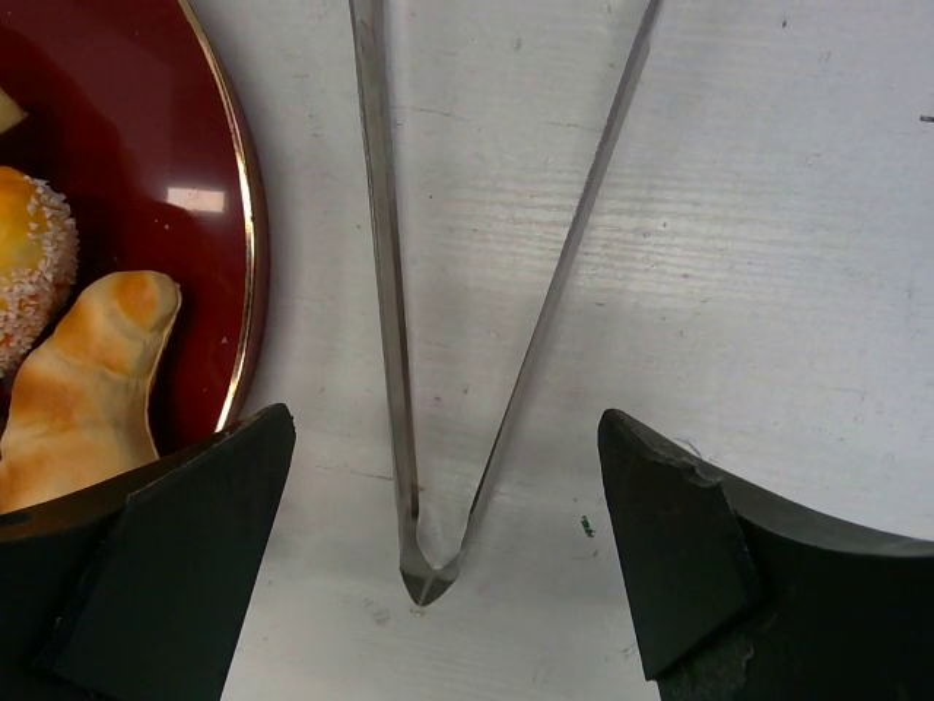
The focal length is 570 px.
**Teleop check — nudging the hand 86 mm forward, would it still be short of the plate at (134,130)? (yes/no)**
yes

**Is the bread at (76,434) within a radius of 200 mm around the gripper fingertips? (yes/no)**
yes

**Which way to the plate from the tool tip, left or right?**
left

